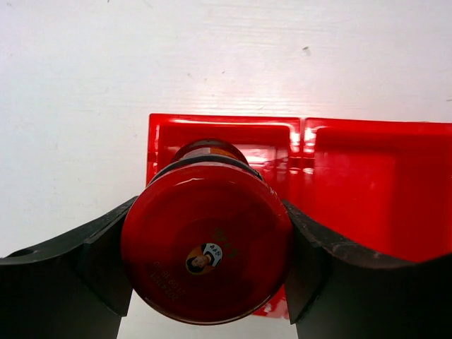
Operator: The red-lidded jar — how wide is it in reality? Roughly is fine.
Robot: That'd be about 63mm.
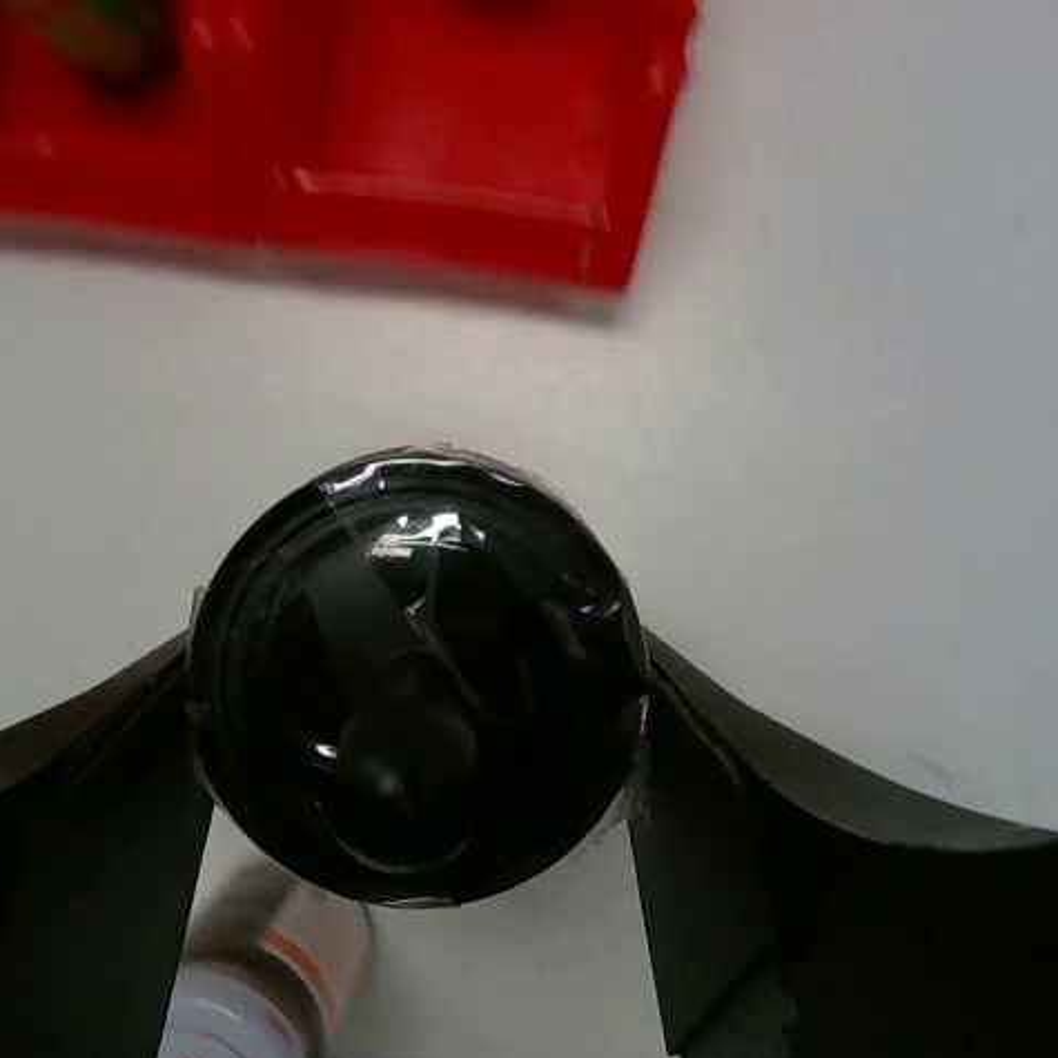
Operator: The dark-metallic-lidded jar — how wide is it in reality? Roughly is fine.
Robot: That'd be about 61mm.
